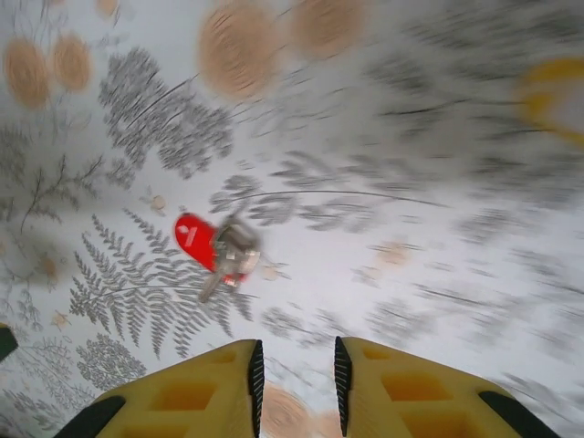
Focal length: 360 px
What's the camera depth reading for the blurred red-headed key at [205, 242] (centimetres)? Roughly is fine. 19 cm
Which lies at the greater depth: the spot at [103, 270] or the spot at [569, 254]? The spot at [103, 270]
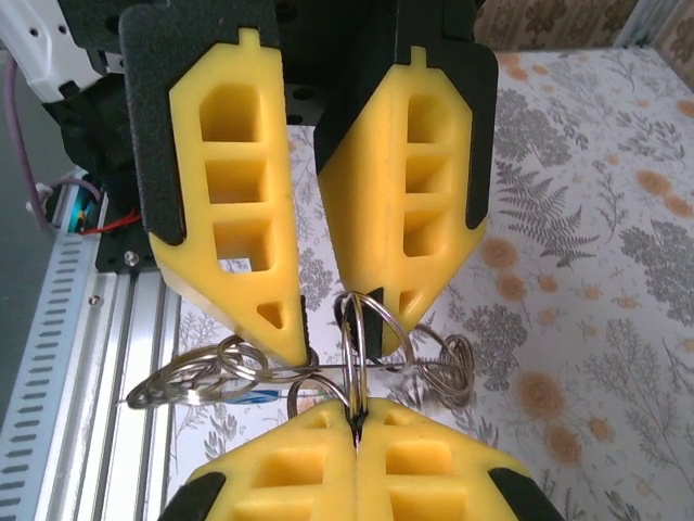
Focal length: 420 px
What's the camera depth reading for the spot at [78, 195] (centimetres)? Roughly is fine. 46 cm
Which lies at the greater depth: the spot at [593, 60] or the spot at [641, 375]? The spot at [593, 60]
